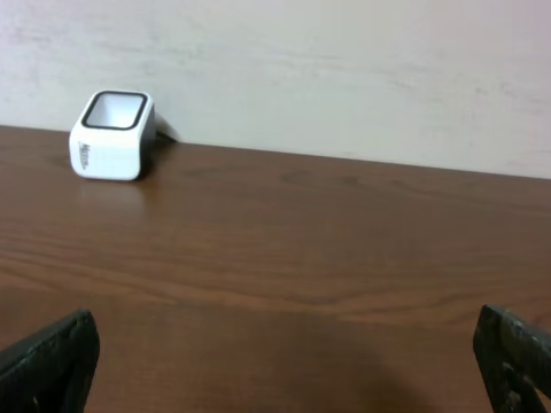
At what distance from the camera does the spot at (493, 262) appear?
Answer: Roughly 404 mm
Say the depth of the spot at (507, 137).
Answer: Roughly 558 mm
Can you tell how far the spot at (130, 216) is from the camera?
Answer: Roughly 425 mm
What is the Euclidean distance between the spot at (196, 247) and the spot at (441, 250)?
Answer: Roughly 269 mm
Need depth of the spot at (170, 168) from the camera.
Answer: Roughly 532 mm
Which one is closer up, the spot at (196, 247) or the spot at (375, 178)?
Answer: The spot at (196, 247)
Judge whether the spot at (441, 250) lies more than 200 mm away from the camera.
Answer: Yep
